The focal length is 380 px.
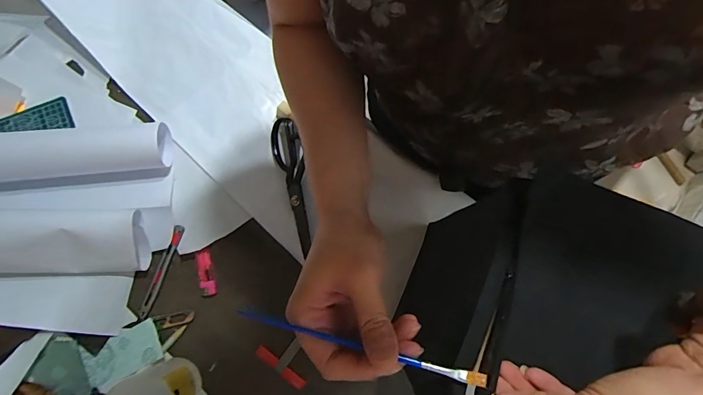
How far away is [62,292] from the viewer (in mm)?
542

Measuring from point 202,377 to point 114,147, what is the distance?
38.1 centimetres

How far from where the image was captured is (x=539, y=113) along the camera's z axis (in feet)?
0.888

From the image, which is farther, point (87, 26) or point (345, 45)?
point (87, 26)

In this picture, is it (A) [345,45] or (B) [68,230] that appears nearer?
(A) [345,45]

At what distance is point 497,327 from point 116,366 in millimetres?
551

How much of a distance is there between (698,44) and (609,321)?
18.0 centimetres

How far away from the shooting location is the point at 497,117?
0.932 ft

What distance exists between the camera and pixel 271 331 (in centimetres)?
56.1

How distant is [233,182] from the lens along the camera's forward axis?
59.9cm

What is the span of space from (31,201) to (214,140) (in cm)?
27.3

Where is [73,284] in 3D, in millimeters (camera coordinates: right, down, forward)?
(-401, 125, 548)

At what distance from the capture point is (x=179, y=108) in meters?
0.628

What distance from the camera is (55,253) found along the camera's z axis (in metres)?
0.536

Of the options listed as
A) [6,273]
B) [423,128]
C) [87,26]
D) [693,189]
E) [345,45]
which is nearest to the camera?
[345,45]

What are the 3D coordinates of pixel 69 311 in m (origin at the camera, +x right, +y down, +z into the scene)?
(-0.402, 0.163, 0.541)

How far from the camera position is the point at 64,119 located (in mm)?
615

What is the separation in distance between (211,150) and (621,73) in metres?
0.545

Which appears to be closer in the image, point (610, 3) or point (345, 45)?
point (610, 3)

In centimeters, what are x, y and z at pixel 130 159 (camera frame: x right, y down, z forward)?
(-35.0, -6.0, 60.2)

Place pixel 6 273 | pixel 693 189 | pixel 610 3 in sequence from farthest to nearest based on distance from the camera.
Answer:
1. pixel 693 189
2. pixel 6 273
3. pixel 610 3

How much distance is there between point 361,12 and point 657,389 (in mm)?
246

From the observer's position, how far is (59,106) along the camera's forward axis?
0.625 metres
